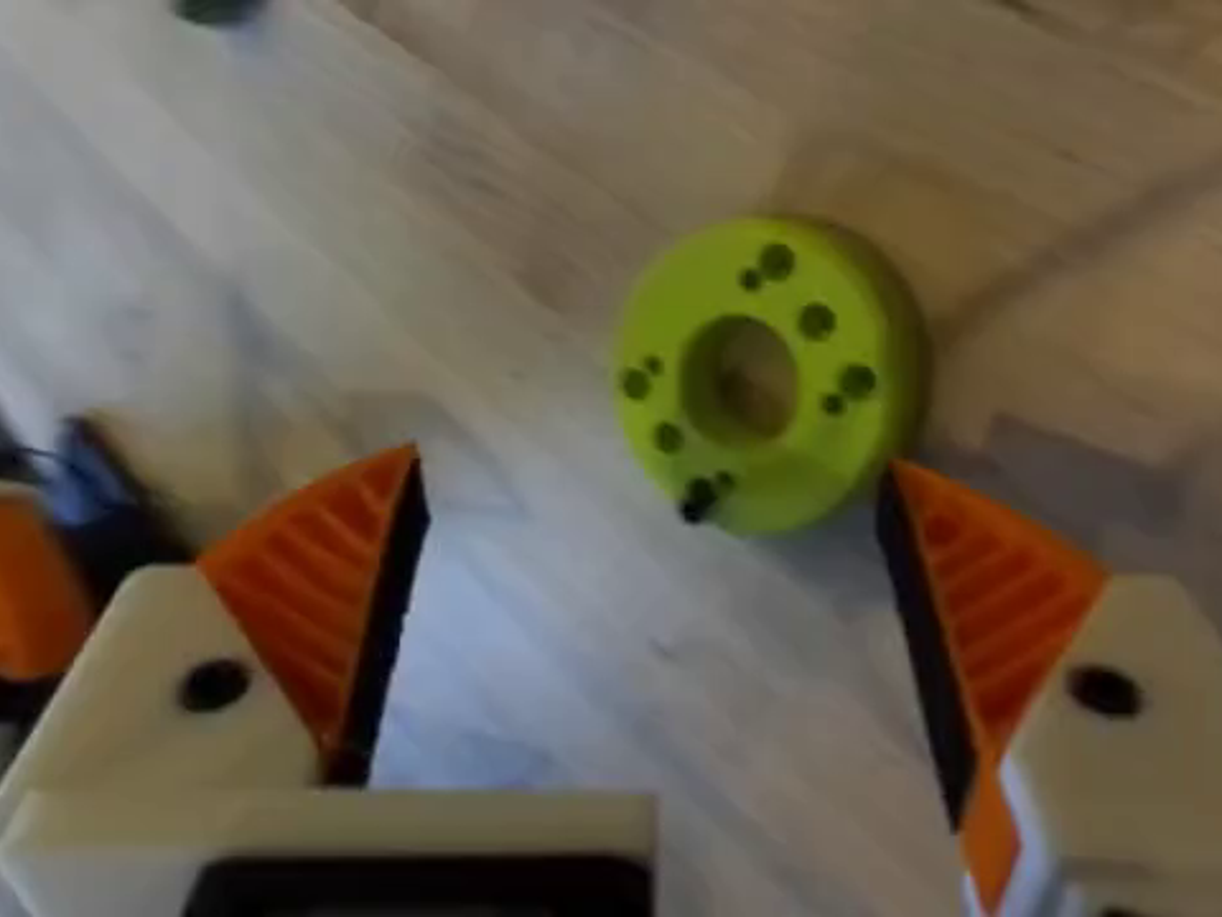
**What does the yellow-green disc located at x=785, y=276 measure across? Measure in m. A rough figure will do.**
~0.09 m

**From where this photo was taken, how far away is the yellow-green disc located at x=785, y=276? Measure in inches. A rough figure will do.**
~10 in

